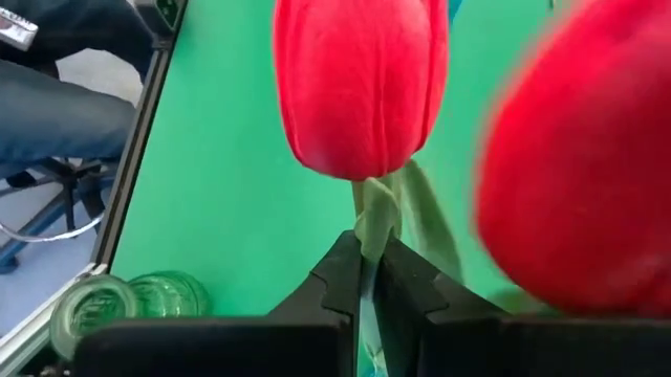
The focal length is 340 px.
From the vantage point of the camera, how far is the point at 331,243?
1.164 feet

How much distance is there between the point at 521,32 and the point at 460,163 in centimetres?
21.9

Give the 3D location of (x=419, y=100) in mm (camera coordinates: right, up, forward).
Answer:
(21, 21, 82)

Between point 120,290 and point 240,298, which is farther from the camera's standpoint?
point 240,298

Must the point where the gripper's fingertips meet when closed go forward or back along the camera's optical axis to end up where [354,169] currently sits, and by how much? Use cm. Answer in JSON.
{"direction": "back", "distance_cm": 2.4}

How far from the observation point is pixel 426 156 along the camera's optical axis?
0.390 meters

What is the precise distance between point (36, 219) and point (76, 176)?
17.2 centimetres

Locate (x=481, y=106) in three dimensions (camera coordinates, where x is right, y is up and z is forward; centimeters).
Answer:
(17.9, 9.8, 41.0)

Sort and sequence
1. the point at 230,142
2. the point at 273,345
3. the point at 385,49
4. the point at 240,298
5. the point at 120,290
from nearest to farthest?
the point at 273,345 < the point at 385,49 < the point at 120,290 < the point at 240,298 < the point at 230,142

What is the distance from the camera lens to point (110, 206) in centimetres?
37.0

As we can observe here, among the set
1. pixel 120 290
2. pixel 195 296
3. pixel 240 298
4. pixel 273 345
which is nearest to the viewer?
pixel 273 345

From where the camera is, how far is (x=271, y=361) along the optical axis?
1.35 inches

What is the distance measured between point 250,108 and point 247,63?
6.9 centimetres

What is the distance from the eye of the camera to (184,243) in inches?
14.03

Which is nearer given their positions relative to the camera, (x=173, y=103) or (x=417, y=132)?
(x=417, y=132)

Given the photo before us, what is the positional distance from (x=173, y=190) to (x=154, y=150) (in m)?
0.059

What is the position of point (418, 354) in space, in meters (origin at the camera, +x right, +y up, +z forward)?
(0.016, -0.033, 0.066)

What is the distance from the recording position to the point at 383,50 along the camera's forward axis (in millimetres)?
75

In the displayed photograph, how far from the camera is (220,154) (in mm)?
392

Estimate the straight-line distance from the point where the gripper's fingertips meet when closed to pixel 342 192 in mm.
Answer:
266

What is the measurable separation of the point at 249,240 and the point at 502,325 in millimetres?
338

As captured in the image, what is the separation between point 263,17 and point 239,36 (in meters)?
0.045

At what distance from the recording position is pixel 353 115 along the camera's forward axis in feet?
0.261

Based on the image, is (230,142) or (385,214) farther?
(230,142)

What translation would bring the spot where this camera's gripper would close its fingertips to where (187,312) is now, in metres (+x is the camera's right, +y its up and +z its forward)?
(-0.129, -0.083, 0.160)

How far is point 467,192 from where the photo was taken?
0.373m

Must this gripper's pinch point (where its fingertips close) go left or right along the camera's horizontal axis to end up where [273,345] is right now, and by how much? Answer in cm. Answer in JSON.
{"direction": "left", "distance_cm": 1.7}
